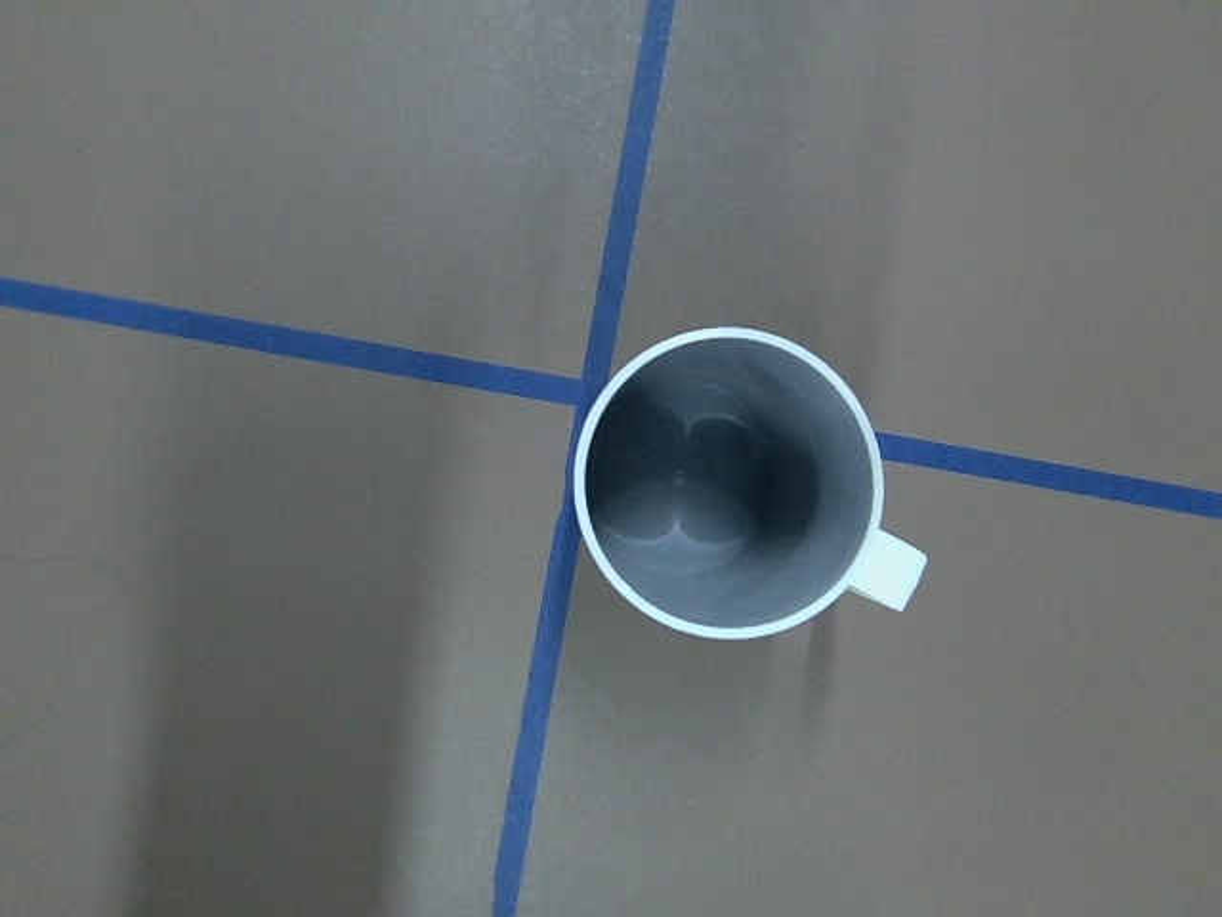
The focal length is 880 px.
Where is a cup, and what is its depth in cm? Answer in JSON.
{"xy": [728, 463], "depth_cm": 32.3}
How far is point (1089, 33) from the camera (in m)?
0.339
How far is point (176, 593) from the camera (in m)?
0.313
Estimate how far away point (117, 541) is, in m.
0.312
